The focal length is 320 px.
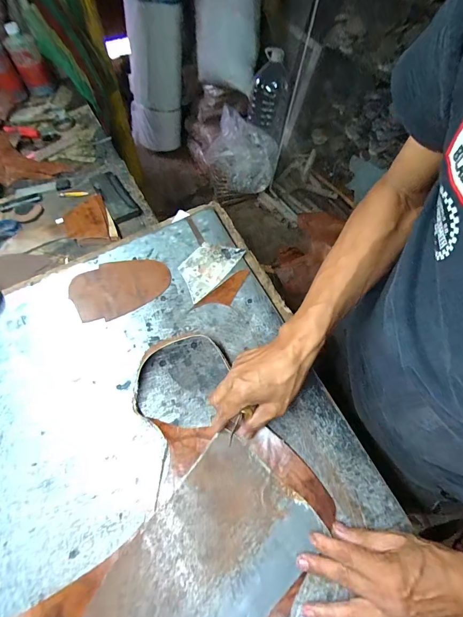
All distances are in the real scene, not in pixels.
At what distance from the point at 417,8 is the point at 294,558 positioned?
1.608 metres

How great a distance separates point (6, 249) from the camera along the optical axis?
0.594m

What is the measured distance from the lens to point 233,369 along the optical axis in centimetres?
38.0

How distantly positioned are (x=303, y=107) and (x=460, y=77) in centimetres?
162.2

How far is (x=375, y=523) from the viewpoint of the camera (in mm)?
358

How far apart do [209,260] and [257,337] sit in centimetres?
15.4

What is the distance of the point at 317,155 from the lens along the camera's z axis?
5.330 feet

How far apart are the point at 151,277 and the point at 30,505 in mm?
338

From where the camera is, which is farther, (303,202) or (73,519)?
(303,202)

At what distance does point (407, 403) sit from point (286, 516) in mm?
186

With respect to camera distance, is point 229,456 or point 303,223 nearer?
point 229,456

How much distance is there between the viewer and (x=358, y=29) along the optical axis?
121.9 centimetres

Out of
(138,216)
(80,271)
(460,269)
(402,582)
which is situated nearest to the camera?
(460,269)

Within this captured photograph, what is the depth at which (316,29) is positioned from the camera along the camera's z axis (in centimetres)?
129.5

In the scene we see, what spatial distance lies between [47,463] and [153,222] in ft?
1.442

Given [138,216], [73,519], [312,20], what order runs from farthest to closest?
[312,20] > [138,216] > [73,519]

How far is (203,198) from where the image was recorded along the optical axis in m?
2.011

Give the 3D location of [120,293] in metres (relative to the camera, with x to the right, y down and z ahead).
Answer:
(-0.179, -0.024, 0.517)

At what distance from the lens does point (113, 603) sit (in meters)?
0.333

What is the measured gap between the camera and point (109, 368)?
0.466 m

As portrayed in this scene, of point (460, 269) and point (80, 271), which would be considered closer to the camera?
point (460, 269)

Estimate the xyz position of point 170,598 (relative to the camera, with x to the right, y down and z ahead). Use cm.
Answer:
(-6.4, 30.2, 33.5)

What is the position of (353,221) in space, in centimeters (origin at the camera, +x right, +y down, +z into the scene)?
(14.6, -10.4, 38.4)
